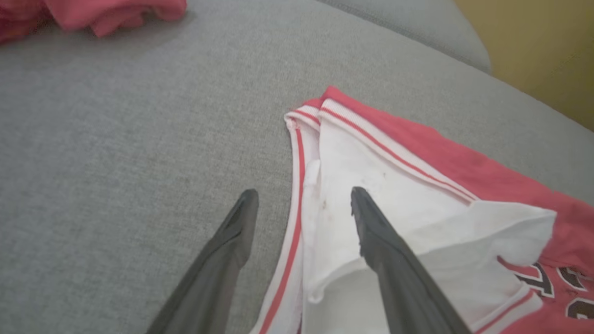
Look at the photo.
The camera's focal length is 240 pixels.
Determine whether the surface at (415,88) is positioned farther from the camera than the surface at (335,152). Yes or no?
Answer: Yes.
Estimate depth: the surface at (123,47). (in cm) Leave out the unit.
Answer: 16.9
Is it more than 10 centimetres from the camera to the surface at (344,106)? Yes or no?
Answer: Yes.
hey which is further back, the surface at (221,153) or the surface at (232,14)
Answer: surface at (232,14)
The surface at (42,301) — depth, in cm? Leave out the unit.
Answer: 9.4
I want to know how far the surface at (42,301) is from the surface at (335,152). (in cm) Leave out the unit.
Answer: 15.9
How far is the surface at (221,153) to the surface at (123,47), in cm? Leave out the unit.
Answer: 11.1
